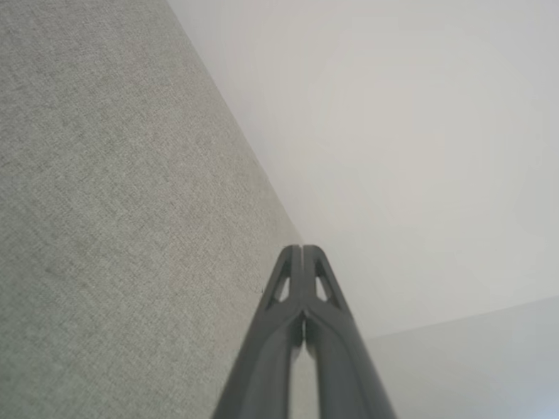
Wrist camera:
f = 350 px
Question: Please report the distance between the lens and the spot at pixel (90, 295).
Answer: 0.179 m.

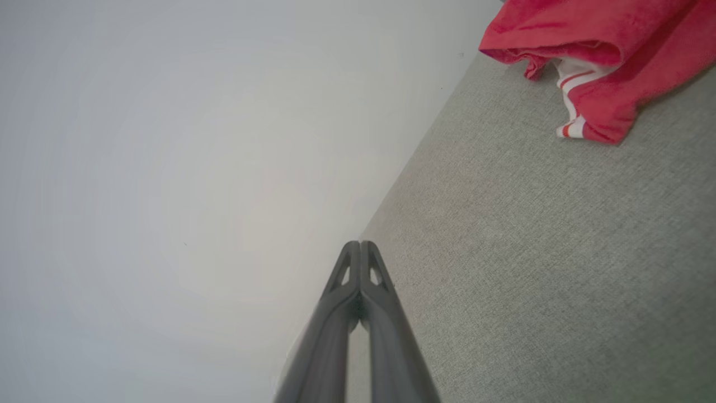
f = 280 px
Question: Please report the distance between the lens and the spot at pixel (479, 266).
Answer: 0.199 m.

